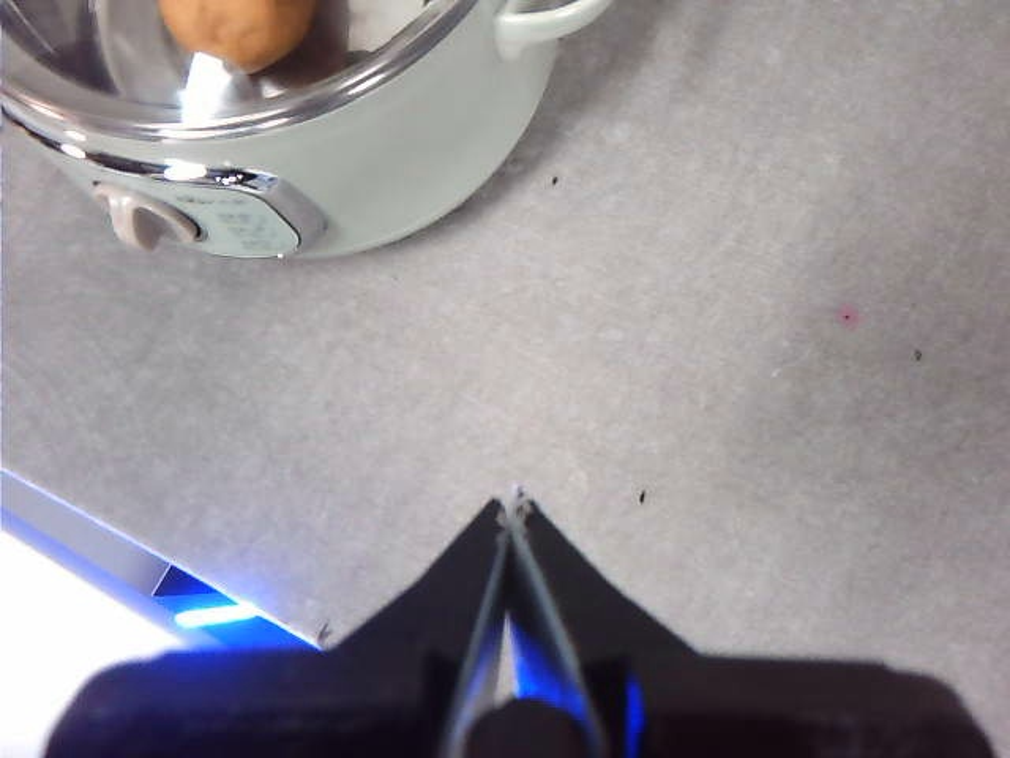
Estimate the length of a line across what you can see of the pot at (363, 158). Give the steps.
Actual span ~ 19.9 cm
Edge pixels: (22, 129), (524, 129)
Span in pixels = 524 - 22 = 502 px
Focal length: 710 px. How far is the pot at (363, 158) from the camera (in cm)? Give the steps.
Distance from the camera = focal length * actual span / span in pixels = 710 * 19.9 / 502 = 28.1 cm
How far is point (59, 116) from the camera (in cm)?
23.9
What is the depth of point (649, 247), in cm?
36.3
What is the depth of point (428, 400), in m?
0.36
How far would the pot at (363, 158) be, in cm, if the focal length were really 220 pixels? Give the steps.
Distance from the camera = focal length * actual span / span in pixels = 220 * 19.9 / 502 = 8.7 cm
